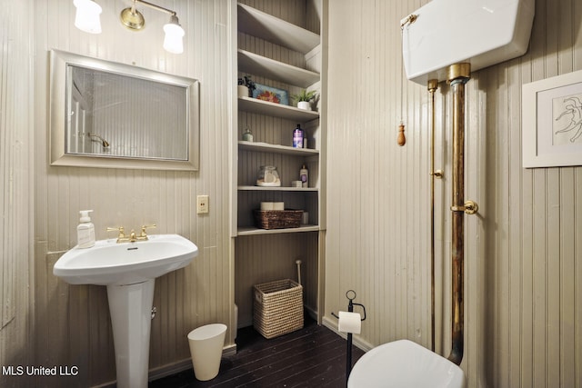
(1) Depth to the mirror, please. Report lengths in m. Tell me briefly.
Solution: Approximately 1.42 m.
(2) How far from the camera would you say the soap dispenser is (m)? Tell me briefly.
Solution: Maybe 1.27 m.
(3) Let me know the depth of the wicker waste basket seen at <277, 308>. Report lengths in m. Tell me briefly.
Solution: I'd estimate 1.80 m.
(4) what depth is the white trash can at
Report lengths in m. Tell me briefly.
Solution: The depth is 1.43 m.
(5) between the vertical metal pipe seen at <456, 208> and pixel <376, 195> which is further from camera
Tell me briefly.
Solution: Pixel <376, 195>.
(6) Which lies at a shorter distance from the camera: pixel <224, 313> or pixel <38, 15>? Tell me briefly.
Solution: I'd say pixel <38, 15>.
